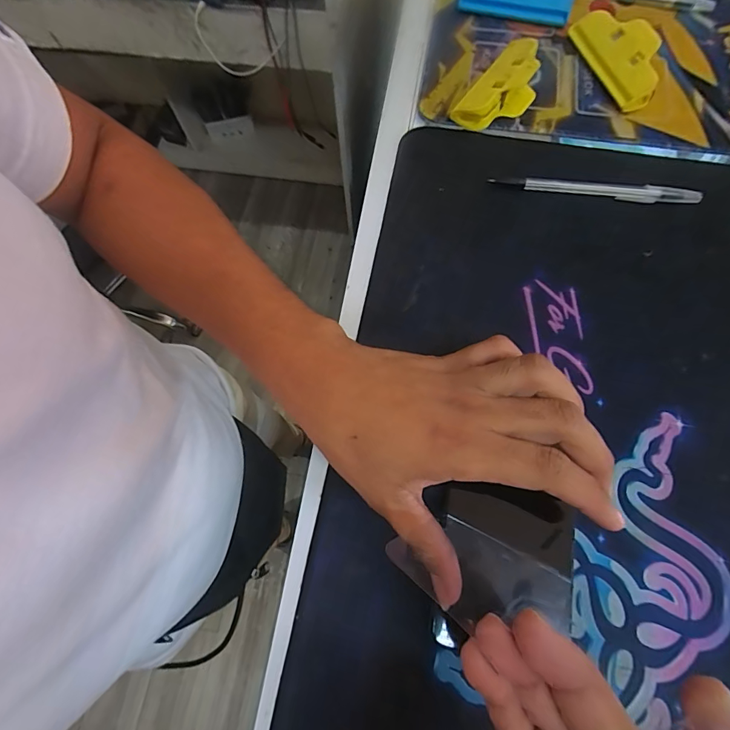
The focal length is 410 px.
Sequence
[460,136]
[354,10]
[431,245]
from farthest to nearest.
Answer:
[354,10]
[460,136]
[431,245]

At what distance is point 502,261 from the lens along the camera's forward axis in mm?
304

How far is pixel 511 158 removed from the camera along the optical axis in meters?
0.33

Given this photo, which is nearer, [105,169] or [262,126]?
[105,169]

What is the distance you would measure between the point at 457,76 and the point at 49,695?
0.50 meters

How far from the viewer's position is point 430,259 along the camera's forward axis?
0.30 meters

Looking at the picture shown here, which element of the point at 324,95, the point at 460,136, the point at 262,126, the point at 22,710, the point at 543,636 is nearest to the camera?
the point at 543,636

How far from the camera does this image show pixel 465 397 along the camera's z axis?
0.684 feet

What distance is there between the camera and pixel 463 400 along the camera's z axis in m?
0.21

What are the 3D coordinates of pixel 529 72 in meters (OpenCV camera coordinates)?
(0.130, -0.232, 0.329)

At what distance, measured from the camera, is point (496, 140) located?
34.3 cm

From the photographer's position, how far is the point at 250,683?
1.14m

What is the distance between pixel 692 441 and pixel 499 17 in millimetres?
393

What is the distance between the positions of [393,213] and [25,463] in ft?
0.87

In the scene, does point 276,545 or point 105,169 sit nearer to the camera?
point 105,169

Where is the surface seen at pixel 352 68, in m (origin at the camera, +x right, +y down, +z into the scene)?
(-0.028, -0.677, 0.944)

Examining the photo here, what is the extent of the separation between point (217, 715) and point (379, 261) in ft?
4.46

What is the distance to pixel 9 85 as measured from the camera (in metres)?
0.22

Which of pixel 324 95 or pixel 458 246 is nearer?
pixel 458 246

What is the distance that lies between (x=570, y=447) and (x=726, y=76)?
15.04 inches

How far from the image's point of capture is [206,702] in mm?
1119

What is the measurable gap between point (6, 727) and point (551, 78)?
53.9 centimetres

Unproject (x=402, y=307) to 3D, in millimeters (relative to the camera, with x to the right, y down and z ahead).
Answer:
(27, -41, 296)
